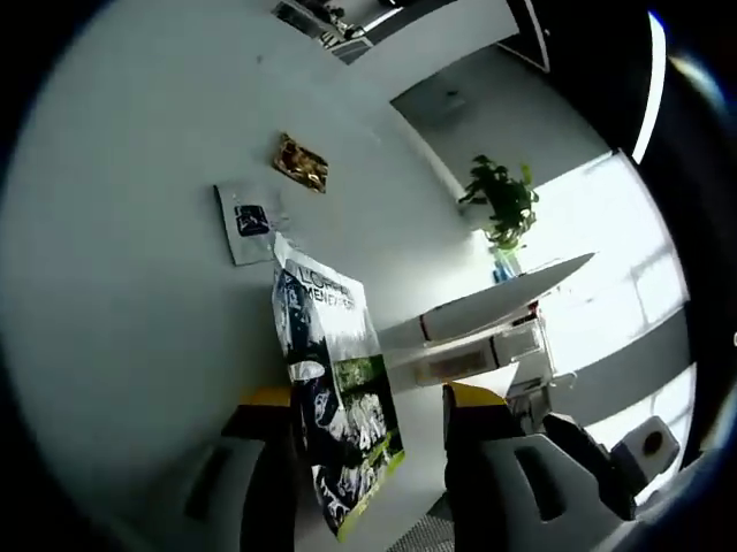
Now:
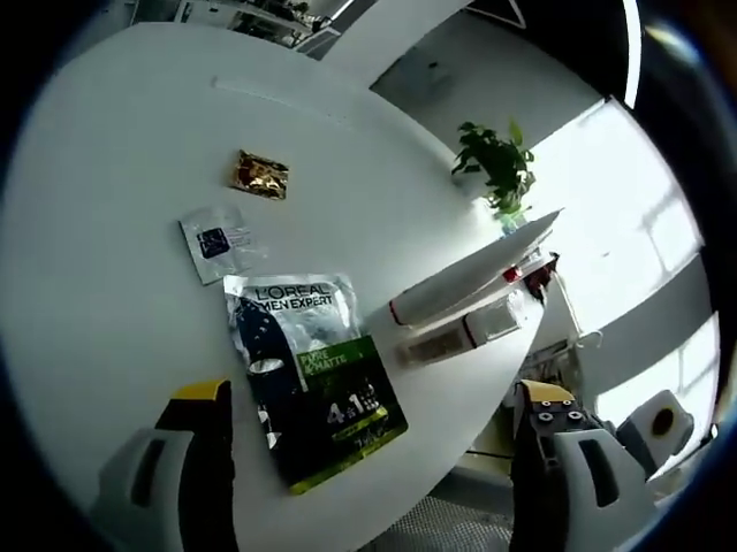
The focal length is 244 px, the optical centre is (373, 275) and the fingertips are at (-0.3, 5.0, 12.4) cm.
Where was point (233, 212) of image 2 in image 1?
[274, 194]
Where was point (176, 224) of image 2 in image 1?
[212, 189]
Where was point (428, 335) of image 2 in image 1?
[452, 353]
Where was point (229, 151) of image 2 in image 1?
[271, 131]
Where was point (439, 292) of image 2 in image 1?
[472, 313]
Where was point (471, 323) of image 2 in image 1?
[497, 345]
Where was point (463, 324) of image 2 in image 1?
[490, 345]
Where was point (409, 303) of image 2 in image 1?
[441, 319]
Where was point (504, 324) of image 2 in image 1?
[528, 348]
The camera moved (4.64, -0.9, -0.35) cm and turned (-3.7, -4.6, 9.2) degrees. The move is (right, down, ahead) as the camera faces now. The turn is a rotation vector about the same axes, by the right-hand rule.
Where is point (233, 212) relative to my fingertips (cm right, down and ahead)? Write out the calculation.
Same point in image 1: (274, 194)
Lens distortion: too large to triangulate
Depth by eye ~ 18.4 cm
Right of the camera ~ -12.2 cm
Down from the camera ~ -5.5 cm
From the fingertips = (right, down, depth) - fingertips = (-12.2, -5.5, 18.4) - (-0.3, 5.0, 12.4) = (-11.9, -10.5, 6.0) cm
Between the fingers? no
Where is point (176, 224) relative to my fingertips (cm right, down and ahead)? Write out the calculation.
Same point in image 1: (212, 189)
Lens distortion: too large to triangulate
Depth by eye ~ 14.2 cm
Right of the camera ~ -15.4 cm
Down from the camera ~ -4.0 cm
From the fingertips = (right, down, depth) - fingertips = (-15.4, -4.0, 14.2) - (-0.3, 5.0, 12.4) = (-15.1, -9.0, 1.8) cm
Between the fingers? no
